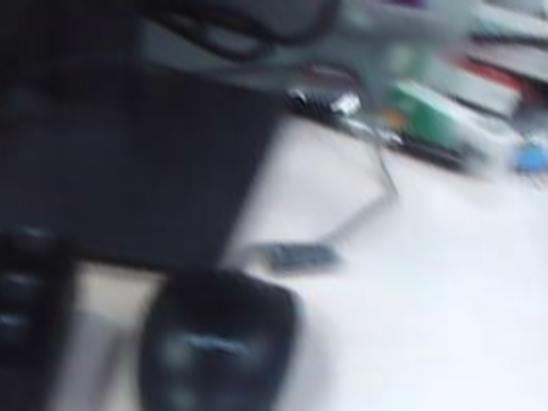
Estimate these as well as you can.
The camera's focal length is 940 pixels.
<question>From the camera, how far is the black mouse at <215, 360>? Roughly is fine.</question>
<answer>336 mm</answer>
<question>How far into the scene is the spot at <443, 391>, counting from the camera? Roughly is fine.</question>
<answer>389 mm</answer>
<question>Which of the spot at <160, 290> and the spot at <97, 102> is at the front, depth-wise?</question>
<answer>the spot at <160, 290></answer>
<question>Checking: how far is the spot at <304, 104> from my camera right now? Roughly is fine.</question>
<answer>619 mm</answer>
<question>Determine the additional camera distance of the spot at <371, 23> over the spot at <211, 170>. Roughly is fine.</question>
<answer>93 mm</answer>
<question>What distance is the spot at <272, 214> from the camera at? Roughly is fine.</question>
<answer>505 mm</answer>
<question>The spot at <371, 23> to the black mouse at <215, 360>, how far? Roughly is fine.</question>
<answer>333 mm</answer>
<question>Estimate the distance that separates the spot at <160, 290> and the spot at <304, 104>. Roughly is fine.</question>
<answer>271 mm</answer>
